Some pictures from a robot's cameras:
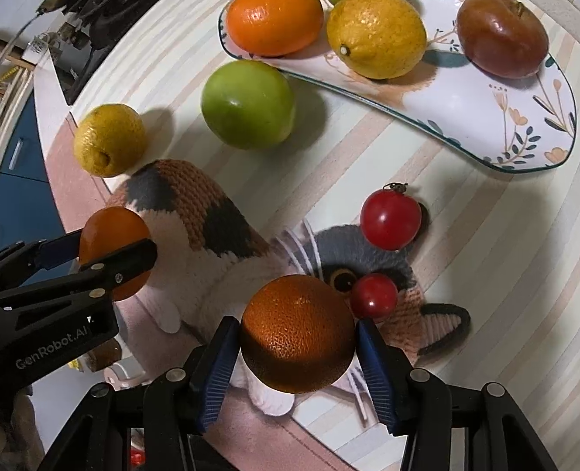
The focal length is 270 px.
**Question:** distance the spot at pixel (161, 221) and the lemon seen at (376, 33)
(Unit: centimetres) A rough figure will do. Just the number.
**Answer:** 18

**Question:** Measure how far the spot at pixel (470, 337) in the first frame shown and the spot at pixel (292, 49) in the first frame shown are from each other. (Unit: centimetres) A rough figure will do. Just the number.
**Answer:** 21

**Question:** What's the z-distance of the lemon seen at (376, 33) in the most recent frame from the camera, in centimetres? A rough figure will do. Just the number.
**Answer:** 10

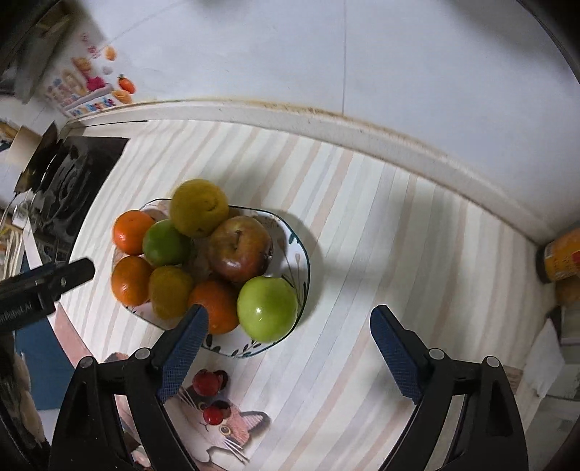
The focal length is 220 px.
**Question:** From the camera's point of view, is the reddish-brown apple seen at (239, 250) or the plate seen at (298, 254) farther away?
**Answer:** plate

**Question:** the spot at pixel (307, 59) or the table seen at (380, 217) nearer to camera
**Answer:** spot at pixel (307, 59)

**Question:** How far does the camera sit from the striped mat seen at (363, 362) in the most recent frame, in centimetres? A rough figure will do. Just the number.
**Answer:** 21

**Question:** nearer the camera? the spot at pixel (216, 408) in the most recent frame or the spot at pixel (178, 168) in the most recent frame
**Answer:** spot at pixel (216, 408) in the most recent frame

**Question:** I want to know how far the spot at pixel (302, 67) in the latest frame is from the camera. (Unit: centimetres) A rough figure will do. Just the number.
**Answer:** 19

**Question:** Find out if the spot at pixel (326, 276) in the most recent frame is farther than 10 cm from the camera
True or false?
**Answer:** True.

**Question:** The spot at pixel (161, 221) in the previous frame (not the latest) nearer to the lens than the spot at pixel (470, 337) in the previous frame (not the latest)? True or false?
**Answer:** False.

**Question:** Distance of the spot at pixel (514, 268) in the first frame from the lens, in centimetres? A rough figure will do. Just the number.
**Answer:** 12

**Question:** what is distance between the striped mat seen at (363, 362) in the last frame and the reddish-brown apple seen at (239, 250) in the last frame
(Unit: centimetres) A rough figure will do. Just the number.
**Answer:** 17

